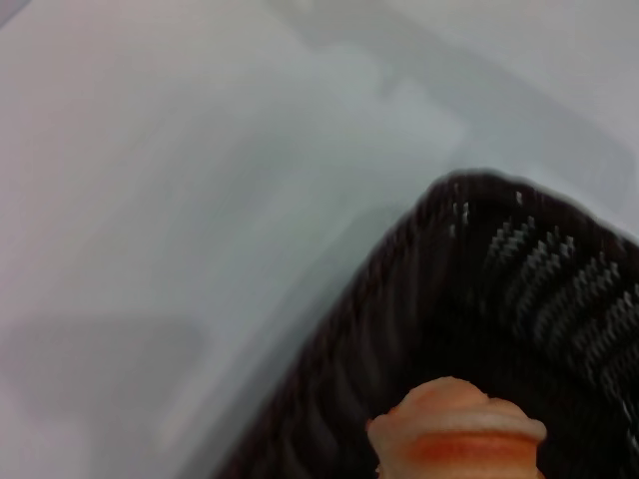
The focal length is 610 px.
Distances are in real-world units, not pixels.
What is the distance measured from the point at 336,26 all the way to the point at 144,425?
34.1 centimetres

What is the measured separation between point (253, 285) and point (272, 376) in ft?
0.21

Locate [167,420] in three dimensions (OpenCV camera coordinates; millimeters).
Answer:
(-93, 114, 390)

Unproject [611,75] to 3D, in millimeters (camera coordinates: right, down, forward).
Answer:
(241, -135, 495)

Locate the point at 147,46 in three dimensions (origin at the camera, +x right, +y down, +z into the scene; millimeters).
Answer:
(-133, -158, 493)

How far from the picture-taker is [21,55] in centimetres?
48.7

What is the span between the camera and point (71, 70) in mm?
484

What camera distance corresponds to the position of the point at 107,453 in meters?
0.38

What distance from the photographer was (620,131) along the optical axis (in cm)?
47.5

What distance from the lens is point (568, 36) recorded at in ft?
1.67

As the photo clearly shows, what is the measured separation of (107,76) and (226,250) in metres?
0.18

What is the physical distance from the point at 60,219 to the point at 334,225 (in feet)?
0.65

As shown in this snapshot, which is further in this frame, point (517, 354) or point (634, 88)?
point (634, 88)

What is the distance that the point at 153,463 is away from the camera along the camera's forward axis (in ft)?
1.25

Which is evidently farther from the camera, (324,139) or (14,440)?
(324,139)

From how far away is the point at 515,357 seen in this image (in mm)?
402

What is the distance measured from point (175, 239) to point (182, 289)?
3.8 cm

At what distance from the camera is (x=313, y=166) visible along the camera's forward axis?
0.46 meters

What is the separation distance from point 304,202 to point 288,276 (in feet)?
0.19

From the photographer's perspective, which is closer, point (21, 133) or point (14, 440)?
point (14, 440)

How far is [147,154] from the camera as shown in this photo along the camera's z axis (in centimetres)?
45.9
